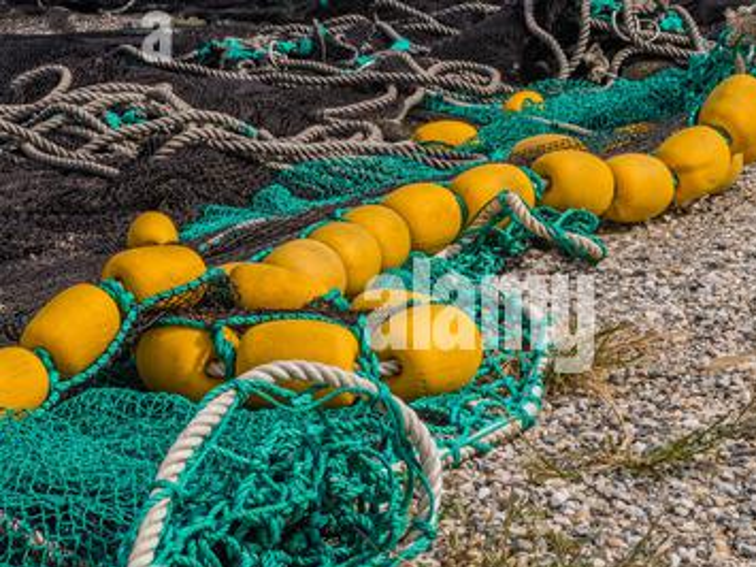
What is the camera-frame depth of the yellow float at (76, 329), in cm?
367.2
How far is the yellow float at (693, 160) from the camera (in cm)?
509.8
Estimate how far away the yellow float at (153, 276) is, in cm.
382.8
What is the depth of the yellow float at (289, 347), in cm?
354.9
